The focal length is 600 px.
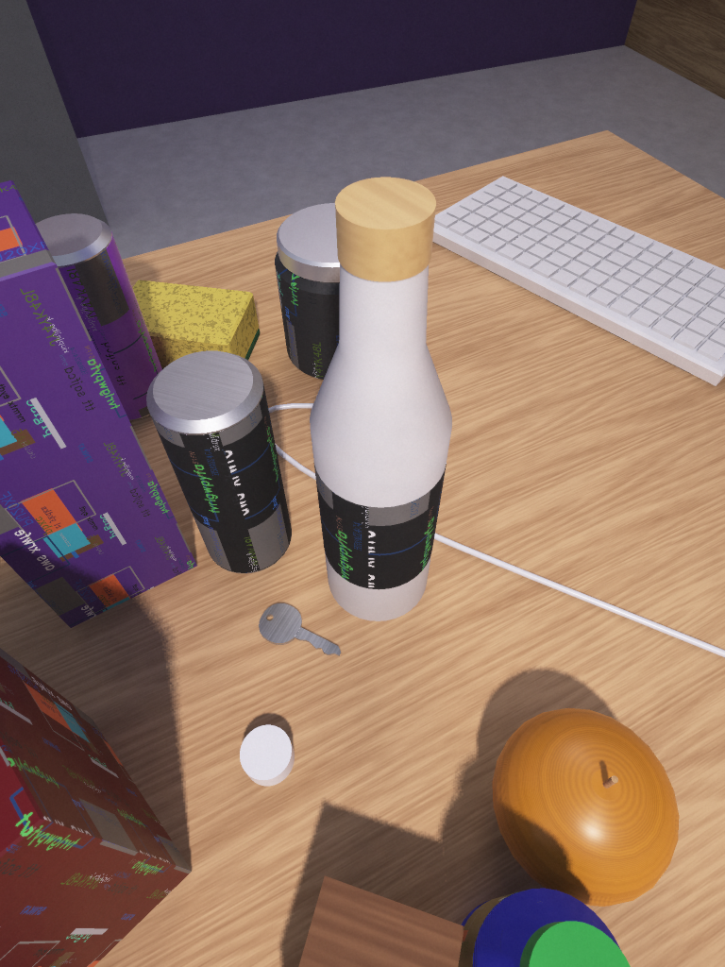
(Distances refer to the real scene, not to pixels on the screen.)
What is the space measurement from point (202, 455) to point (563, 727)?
0.639 ft

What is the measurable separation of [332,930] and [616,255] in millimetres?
537

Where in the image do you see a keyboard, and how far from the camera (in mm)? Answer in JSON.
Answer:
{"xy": [595, 272], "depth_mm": 517}

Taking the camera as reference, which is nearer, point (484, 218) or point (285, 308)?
point (285, 308)

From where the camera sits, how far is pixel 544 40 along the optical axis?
118.41 inches

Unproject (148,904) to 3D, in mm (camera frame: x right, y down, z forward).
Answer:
(-91, 179, 254)

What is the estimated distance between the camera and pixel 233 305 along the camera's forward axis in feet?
1.496

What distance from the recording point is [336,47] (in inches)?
105.92

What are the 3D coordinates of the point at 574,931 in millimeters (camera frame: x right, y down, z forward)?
(61, 129, 173)

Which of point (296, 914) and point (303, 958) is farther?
point (296, 914)

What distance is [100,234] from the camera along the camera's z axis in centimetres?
34.6

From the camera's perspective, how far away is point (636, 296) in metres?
0.496

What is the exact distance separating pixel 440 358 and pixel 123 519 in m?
0.280

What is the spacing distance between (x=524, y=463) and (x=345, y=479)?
208 mm

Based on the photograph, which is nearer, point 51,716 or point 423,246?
point 423,246

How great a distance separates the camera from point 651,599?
0.351 meters

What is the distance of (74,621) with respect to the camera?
0.340 metres

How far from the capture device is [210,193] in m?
2.291
